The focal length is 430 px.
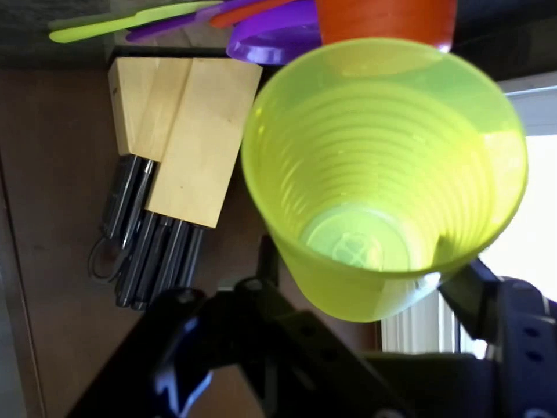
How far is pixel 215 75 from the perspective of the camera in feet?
1.79

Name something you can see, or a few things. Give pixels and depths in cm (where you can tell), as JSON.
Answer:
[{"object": "green cup", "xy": [322, 174]}, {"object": "knife block", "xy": [201, 139], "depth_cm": 54.4}]

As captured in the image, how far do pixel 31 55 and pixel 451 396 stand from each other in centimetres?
54.9

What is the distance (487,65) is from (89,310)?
0.65 m

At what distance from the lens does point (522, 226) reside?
668 mm

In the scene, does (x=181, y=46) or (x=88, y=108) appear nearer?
(x=181, y=46)

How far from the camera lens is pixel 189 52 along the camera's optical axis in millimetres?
522

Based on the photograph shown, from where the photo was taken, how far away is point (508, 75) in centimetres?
53.9

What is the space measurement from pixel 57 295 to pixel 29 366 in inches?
4.23

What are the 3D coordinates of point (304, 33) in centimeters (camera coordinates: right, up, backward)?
(2.8, 18.9, -46.0)

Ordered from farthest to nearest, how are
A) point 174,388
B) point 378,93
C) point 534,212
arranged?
1. point 534,212
2. point 378,93
3. point 174,388

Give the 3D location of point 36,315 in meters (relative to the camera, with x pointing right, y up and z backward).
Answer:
(-0.338, -0.149, -0.596)

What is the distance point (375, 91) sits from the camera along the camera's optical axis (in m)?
0.15

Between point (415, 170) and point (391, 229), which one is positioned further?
point (391, 229)

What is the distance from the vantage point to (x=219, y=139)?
554mm

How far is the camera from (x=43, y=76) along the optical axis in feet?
1.85

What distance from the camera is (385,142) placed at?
0.16 metres

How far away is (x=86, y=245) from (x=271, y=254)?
0.54 m
